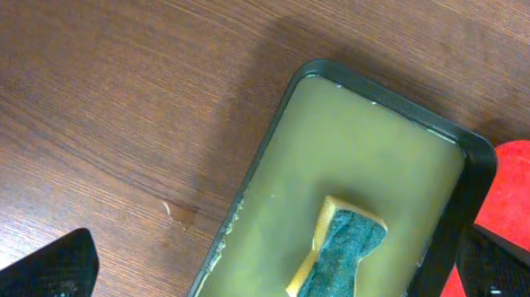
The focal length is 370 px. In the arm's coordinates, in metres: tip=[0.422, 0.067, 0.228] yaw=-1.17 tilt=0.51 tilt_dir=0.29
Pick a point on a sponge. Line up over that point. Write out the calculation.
Sponge: pixel (350, 230)
Spot straight below the gripper: (263, 167)
Error right in the picture ≈ 0.073 m
Error up in the picture ≈ -0.050 m
Picture right, in the arm's axes = (cos(yaw), sin(yaw)) = (cos(-1.17), sin(-1.17)) = (0.390, -0.921)
Picture up, in the arm's axes = (-sin(yaw), cos(yaw)) = (0.921, 0.390)
Move = error right × picture right + error up × picture up = 0.073 × (0.390, -0.921) + (-0.050) × (0.921, 0.390) = (-0.018, -0.087) m
Target = tip + move = (0.422, 0.067) + (-0.018, -0.087) = (0.404, -0.020) m
Distance to move = √((-0.018)² + (-0.087)²) = 0.089 m
Lined up before the move (within 0.02 m)? 0.089 ≥ 0.02, so no
